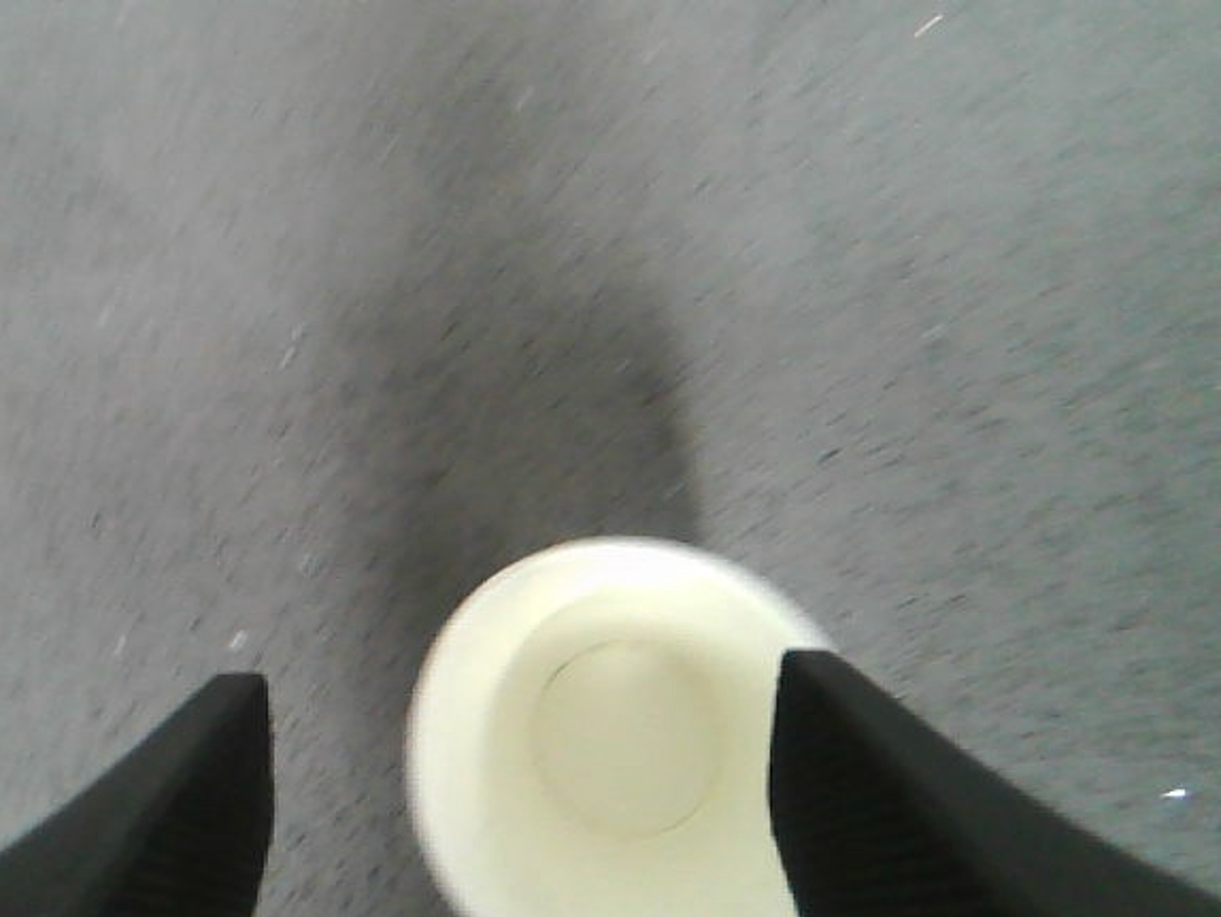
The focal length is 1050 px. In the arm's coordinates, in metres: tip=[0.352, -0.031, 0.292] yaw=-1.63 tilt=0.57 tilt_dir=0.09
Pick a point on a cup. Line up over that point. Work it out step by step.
Cup: at (590, 722)
Going straight down, the gripper lands at: (569, 685)
Gap right in the image ≈ 0.007 m
Gap up in the image ≈ -0.012 m
Image right, in the arm's axes = (cos(yaw), sin(yaw)) = (cos(-1.63), sin(-1.63)) = (-0.059, -0.998)
Image up, in the arm's axes = (-sin(yaw), cos(yaw)) = (0.998, -0.059)
Move = gap right × image right + gap up × image up = 0.007 × (-0.059, -0.998) + (-0.012) × (0.998, -0.059) = (-0.012, -0.006) m
Goal = tip + move = (0.352, -0.031) + (-0.012, -0.006) = (0.340, -0.037) m
Length of the move = √((-0.012)² + (-0.006)²) = 0.013 m
Lined up before moving (within 0.02 m)? 0.013 < 0.02, so yes
